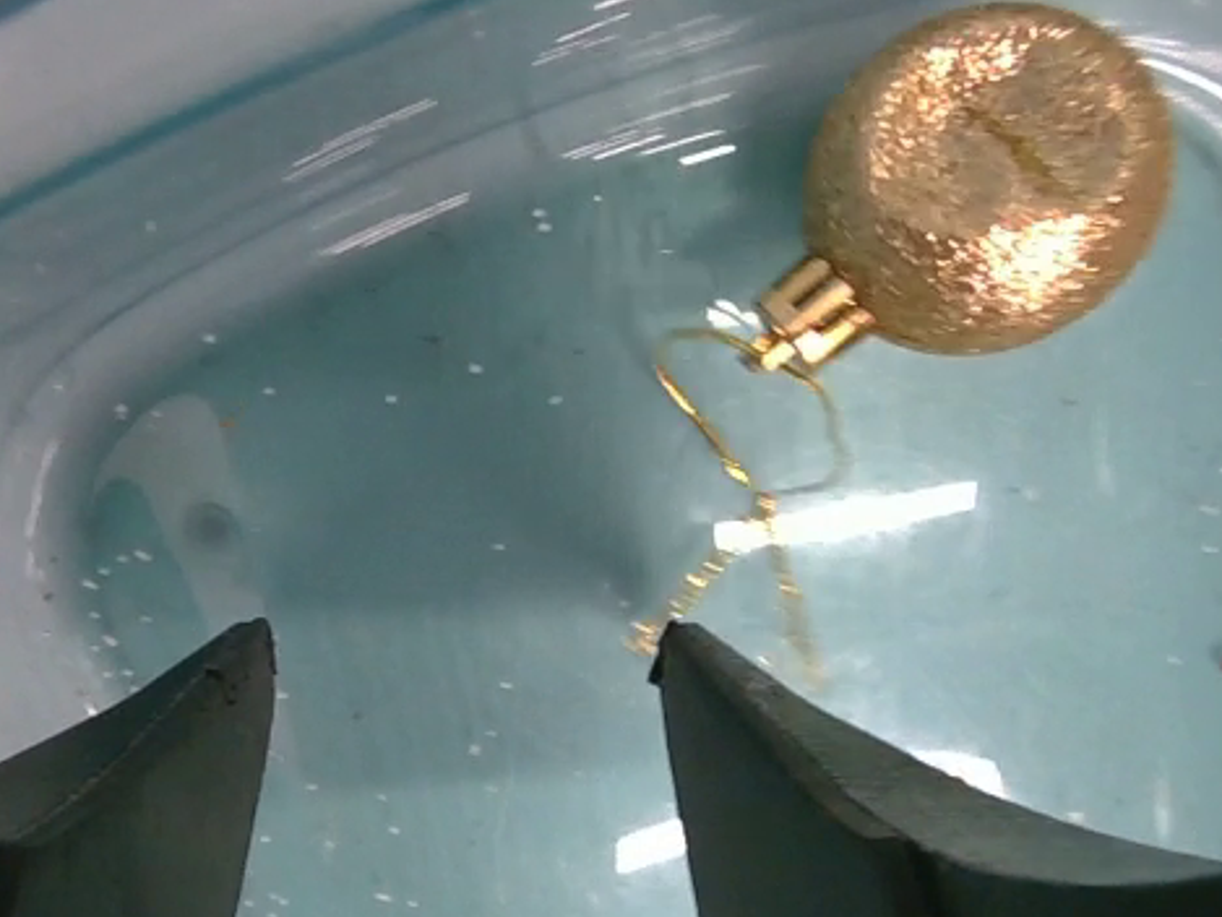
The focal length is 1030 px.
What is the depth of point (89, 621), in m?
0.161
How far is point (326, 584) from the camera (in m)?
0.158
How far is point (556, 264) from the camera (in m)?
0.136
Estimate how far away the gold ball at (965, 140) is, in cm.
11.7
